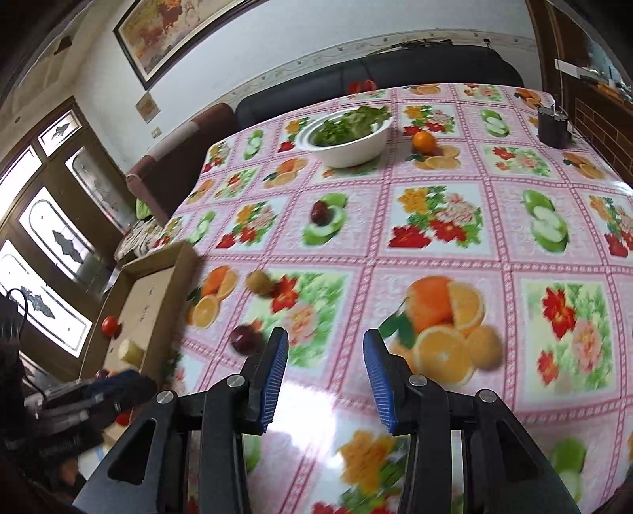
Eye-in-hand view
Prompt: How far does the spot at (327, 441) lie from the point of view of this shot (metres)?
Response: 0.14 metres.

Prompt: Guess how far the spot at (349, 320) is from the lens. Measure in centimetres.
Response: 19 centimetres.

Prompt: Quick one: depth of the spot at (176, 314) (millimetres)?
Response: 266 millimetres.

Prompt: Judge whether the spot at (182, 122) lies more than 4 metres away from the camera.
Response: No.

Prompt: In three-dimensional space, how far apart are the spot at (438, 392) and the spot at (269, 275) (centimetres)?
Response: 21 centimetres.

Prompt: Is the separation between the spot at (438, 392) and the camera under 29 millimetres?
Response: No.

